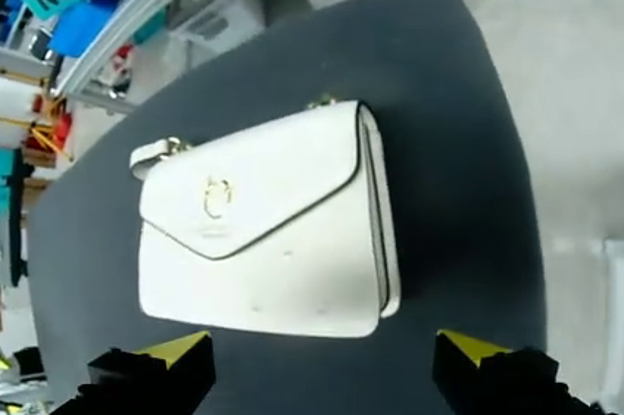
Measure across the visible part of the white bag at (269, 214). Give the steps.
Actual size ≈ 12.8 cm
Opposite edges: (269, 121), (269, 333)
Size in the image = 333 - 121 = 212 px
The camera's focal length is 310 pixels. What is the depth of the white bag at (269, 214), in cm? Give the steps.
Depth = focal length · actual size / size in the image = 310 · 12.8 / 212 = 18.7 cm
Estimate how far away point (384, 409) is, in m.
0.199
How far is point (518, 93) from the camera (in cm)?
72.8
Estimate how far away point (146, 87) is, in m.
1.549
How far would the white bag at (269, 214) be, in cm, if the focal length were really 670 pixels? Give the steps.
Depth = focal length · actual size / size in the image = 670 · 12.8 / 212 = 40.5 cm
